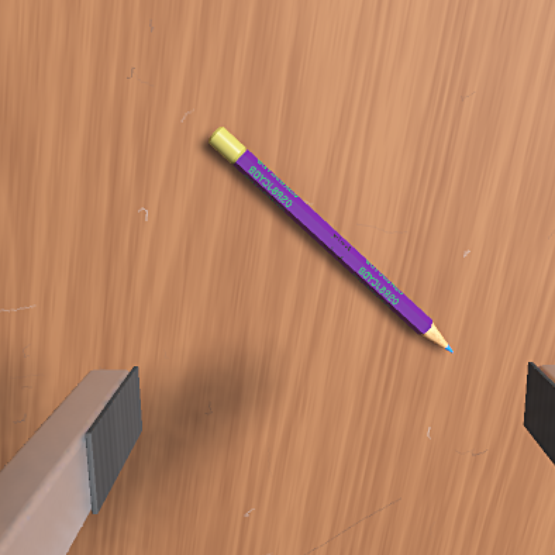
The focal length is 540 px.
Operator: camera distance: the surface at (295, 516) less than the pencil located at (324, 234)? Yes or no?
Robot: No.
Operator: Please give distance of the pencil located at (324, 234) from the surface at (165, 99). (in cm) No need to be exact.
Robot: The real-world distance between the pencil located at (324, 234) and the surface at (165, 99) is approximately 8 centimeters.
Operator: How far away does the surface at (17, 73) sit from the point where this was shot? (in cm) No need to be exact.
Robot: The distance between the lens and the surface at (17, 73) is 20 centimeters.
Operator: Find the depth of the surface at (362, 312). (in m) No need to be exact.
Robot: From the viewpoint of this photo, the surface at (362, 312) is 0.22 meters away.
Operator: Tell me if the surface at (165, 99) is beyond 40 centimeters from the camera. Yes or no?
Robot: No.
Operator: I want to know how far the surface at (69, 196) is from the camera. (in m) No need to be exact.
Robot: The depth of the surface at (69, 196) is 0.21 meters.
